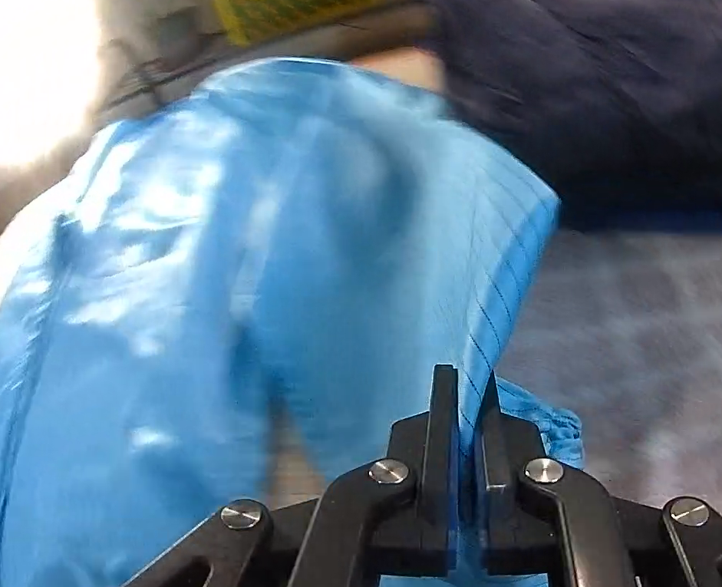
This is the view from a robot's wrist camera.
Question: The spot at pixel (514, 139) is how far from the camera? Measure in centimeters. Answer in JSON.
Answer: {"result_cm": 22.3}

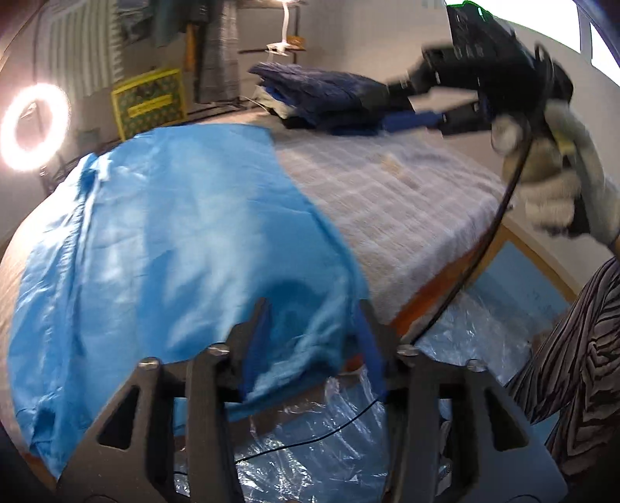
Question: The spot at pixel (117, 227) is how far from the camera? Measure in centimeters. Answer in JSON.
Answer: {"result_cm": 21.8}

